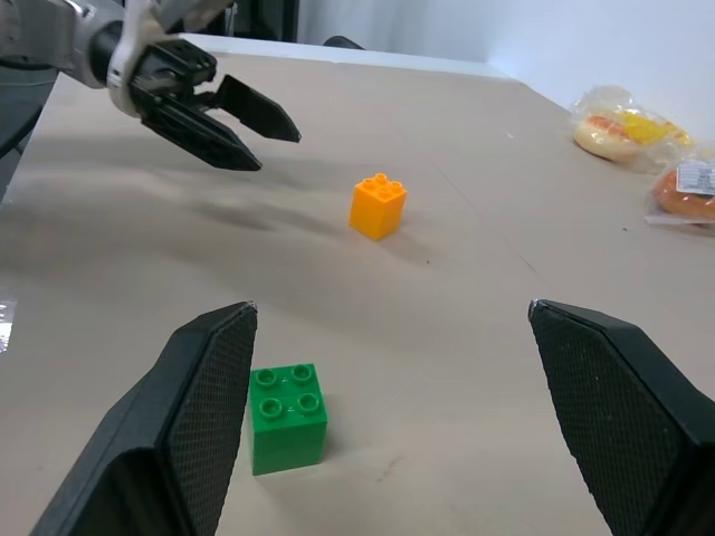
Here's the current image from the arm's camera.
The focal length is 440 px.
pixel (654,231) distance from lens: 18 inches
lens-to-pixel (615,472) distance: 3 inches
sensor-to-pixel (162,221) distance: 13 inches
pixel (318,510)-pixel (267,217) closer to camera: Pixel (318,510)
depth of pixel (444,199): 17 inches
camera depth of pixel (451,495): 8 inches
